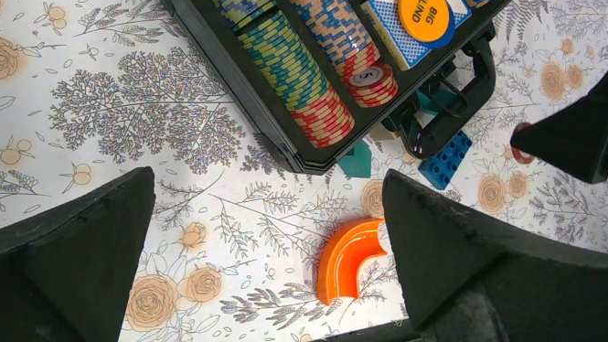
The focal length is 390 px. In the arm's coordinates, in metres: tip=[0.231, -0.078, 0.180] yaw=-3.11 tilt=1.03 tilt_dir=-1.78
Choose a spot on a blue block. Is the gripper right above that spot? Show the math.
Blue block: pixel (439, 167)
Spot straight below the gripper: (188, 174)
Error right in the picture ~ 0.241 m
Error up in the picture ~ 0.006 m
Picture right, in the arm's axes = (cos(yaw), sin(yaw)) = (cos(-3.11), sin(-3.11)) = (-1.000, -0.032)
Picture up, in the arm's axes = (-sin(yaw), cos(yaw)) = (0.032, -1.000)
Move = error right * picture right + error up * picture up = 0.241 * (-1.000, -0.032) + 0.006 * (0.032, -1.000) = (-0.241, -0.014) m
Target = tip + move = (0.231, -0.078) + (-0.241, -0.014) = (-0.010, -0.092) m
Distance to move = sqrt((-0.241)**2 + (-0.014)**2) = 0.241 m
Lined up (within 0.02 m)? 0.241 >= 0.02, so no
